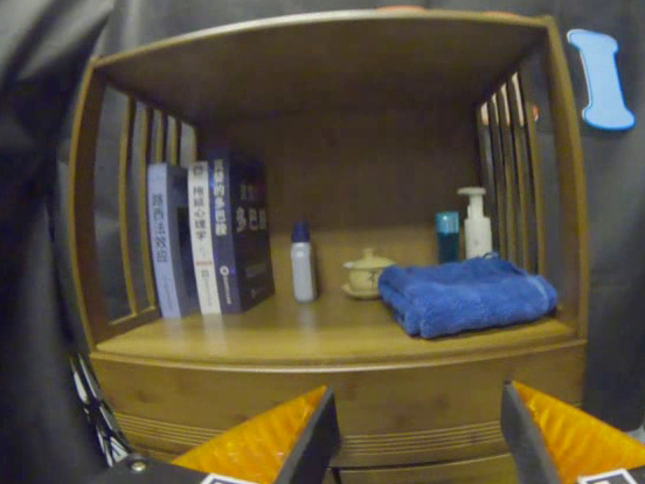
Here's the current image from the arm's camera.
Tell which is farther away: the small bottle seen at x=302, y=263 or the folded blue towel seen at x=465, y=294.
The small bottle.
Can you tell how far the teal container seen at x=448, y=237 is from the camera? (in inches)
22.9 in.
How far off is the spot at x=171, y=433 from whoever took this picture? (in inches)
14.1 in.
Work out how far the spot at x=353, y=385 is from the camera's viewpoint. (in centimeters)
32.8 cm.
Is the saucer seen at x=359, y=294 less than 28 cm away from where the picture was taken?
No.
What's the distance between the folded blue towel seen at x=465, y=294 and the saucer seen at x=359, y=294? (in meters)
0.237 m.
